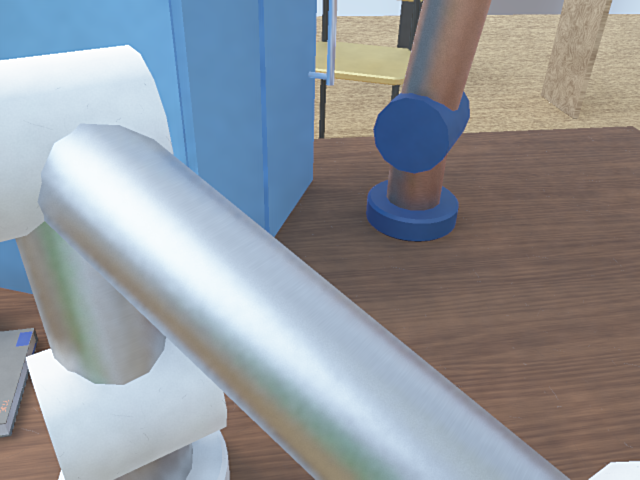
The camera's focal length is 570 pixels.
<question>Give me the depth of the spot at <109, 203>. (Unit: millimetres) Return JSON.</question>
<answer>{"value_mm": 273}</answer>
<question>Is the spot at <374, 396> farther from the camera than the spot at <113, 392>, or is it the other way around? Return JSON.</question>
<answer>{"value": "spot at <113, 392>"}</answer>
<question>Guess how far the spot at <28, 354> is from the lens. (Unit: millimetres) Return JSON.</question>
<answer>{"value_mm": 560}</answer>
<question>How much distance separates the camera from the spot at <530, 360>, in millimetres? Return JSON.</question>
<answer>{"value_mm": 584}</answer>
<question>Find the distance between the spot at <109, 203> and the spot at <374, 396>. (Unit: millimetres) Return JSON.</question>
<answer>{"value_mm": 153}</answer>
